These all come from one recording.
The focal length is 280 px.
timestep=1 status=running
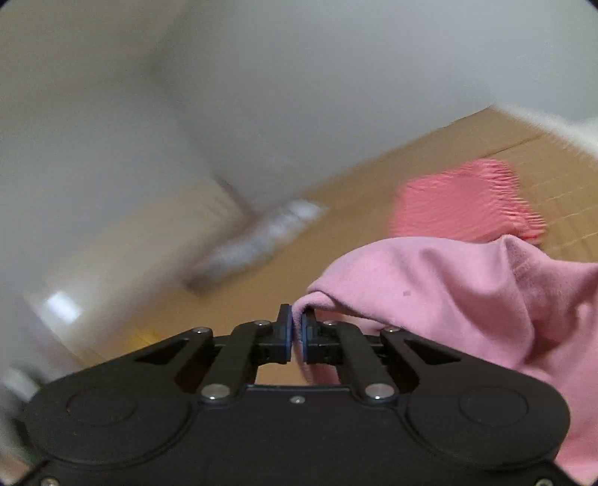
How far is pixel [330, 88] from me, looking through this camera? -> 1.49 m
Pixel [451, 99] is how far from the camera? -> 1.21 m
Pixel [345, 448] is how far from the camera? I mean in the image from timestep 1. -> 0.04 m
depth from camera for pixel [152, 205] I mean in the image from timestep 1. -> 1.78 m
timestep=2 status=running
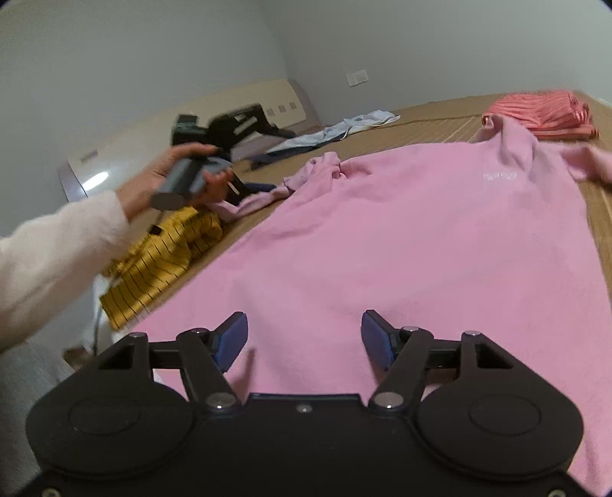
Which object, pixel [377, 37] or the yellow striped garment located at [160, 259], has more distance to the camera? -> pixel [377, 37]
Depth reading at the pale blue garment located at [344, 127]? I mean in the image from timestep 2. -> 0.94 m
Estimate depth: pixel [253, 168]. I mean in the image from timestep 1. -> 2.09 m
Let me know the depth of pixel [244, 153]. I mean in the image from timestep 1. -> 2.06 m
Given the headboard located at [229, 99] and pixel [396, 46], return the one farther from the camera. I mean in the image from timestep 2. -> the headboard located at [229, 99]
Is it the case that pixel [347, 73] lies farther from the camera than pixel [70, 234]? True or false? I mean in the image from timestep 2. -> true
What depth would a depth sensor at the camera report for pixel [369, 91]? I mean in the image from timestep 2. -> 1.74 m
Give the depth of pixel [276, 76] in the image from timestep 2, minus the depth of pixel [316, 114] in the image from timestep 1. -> 0.33 m
